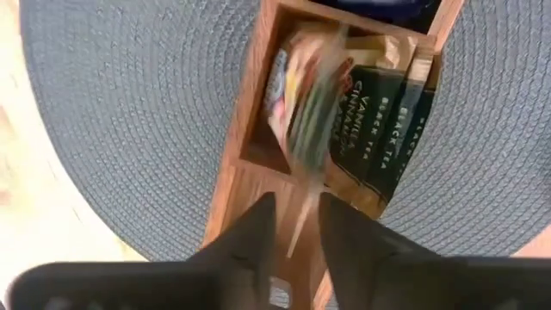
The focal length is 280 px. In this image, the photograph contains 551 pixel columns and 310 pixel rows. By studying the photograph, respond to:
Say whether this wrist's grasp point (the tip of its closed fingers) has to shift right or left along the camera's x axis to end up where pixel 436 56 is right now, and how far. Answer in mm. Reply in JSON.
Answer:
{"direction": "right", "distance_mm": 45}

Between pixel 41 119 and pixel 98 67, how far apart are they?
6.5 cm

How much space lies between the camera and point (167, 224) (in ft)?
0.72

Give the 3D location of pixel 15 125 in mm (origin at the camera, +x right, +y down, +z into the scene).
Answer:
(-195, -24, 209)

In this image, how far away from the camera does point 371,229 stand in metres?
0.07

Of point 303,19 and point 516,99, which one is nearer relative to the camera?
point 303,19

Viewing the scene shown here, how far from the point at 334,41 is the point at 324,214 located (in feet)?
0.23

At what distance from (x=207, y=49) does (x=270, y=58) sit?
63 mm

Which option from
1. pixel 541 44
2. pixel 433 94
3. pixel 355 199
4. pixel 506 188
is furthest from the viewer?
pixel 506 188

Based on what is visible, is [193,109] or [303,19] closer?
[303,19]

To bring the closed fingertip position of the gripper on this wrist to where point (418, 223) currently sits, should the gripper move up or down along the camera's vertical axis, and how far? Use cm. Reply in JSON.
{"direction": "down", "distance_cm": 2.8}

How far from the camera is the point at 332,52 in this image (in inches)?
4.41

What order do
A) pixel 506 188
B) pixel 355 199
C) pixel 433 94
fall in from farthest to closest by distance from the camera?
pixel 506 188
pixel 355 199
pixel 433 94

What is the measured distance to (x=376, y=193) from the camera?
10.9 cm

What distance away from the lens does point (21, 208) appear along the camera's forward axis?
233 mm

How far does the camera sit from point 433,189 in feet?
0.60

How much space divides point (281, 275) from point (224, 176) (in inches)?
3.28

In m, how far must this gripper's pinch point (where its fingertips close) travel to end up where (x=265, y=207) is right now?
0.02

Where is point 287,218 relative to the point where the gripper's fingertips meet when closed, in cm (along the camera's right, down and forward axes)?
(0.0, 2.4, 8.3)

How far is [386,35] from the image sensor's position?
0.332ft

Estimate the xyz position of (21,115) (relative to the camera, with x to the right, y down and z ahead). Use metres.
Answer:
(-0.188, -0.031, 0.206)

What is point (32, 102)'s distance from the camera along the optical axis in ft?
0.66

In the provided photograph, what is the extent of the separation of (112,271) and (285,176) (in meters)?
0.11

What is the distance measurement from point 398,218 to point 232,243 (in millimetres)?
161

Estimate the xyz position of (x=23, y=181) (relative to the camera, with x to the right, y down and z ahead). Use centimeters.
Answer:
(-20.2, 2.0, 22.4)

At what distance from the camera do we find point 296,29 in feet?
0.42
